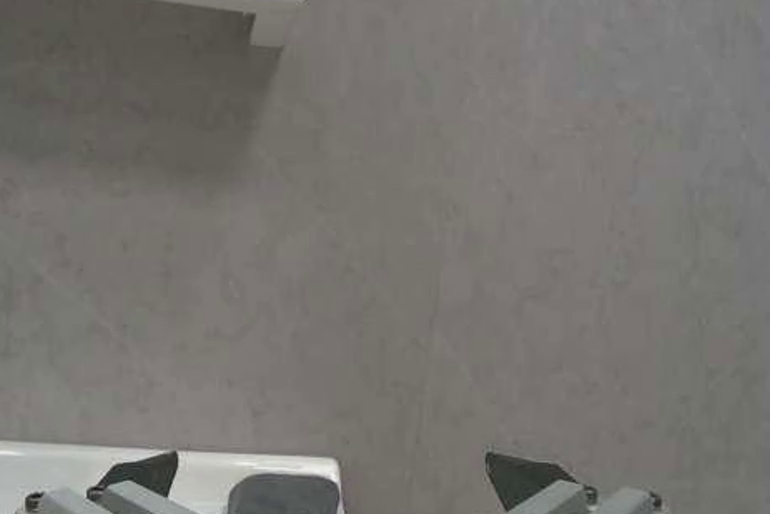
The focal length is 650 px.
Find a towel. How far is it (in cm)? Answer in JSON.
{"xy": [283, 496], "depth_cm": 52.4}
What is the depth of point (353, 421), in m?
0.61
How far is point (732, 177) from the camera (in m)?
0.60
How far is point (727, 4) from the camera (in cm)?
57.2
